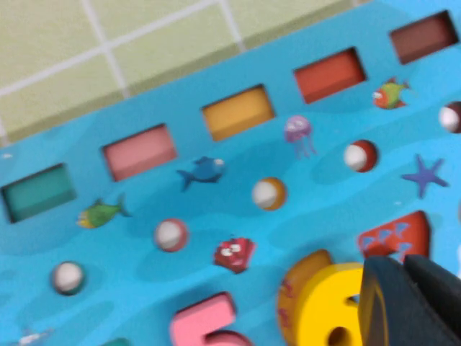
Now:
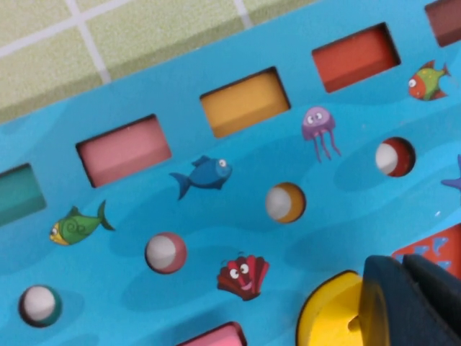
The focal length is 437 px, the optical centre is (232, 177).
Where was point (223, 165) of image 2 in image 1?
[219, 163]
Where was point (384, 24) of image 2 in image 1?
[354, 47]
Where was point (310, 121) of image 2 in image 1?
[291, 127]
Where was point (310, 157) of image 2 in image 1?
[291, 157]
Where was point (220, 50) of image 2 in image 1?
[217, 70]
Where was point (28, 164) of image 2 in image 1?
[62, 164]
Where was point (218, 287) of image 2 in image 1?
[213, 263]
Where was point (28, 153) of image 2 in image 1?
[63, 155]
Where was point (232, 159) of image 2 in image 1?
[227, 158]
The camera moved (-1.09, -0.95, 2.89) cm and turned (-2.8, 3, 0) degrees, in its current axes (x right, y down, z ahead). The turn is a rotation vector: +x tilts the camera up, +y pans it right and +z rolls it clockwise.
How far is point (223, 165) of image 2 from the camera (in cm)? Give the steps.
Match in image 1: (219, 163)
Lens distortion: small
Without the rotation = (219, 163) rotated by (2.8, -3, 0) degrees = (196, 141)
Shift in x = 196 - 223 = -27 px
Pixels from centre = 196 - 232 = -36 px
Depth = (focal length × move right - pixels from centre × move ahead) / shift = (437 × (-1.09) - (-36) × 2.89) / (-27) = (-476.33 - (-104.04)) / (-27) = -372.29 / (-27) = 13.8 cm
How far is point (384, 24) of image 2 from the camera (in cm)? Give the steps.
Match in image 1: (354, 47)
Lens distortion: small
Without the rotation = (354, 47) rotated by (2.8, -3, 0) degrees = (331, 25)
Shift in x = 331 - 384 = -53 px
Pixels from centre = 331 - 232 = 99 px
Depth = (focal length × move right - pixels from centre × move ahead) / shift = (437 × (-1.09) - 99 × 2.89) / (-53) = (-476.33 - 286.11) / (-53) = -762.44 / (-53) = 14.4 cm
